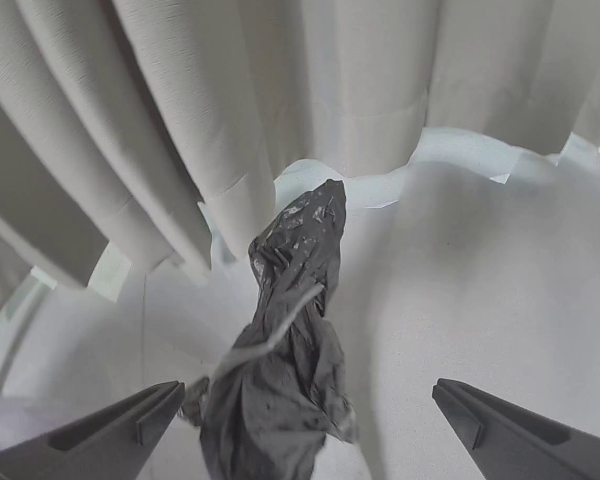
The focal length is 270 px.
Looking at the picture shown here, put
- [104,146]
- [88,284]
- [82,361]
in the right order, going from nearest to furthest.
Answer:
[104,146]
[82,361]
[88,284]

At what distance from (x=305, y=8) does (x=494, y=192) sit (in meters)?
0.292

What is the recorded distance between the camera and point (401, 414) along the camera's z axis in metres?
0.175

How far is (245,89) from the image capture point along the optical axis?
0.185 meters

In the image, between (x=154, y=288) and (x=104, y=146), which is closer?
(x=104, y=146)

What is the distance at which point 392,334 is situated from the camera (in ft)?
0.706

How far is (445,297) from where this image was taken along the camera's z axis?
226 millimetres

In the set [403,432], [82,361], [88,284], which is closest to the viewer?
[403,432]

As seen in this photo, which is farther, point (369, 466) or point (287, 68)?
point (287, 68)

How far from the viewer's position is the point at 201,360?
0.226 metres

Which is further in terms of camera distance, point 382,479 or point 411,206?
point 411,206

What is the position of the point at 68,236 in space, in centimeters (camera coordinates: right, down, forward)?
(-25.2, -0.6, 24.1)

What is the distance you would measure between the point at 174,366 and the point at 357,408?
167mm

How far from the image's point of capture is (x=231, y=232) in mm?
229

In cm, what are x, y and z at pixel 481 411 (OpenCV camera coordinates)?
(5.3, 4.9, 6.1)

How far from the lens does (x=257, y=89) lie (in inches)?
8.90

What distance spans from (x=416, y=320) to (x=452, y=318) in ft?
0.108

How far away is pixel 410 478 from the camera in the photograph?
0.145m

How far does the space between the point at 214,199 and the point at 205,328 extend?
0.126 m

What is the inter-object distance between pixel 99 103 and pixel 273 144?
17.9 centimetres

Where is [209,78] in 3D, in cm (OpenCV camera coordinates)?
(-5.4, -9.7, 14.5)

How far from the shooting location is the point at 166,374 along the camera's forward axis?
222mm

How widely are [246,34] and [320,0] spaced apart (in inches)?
2.56
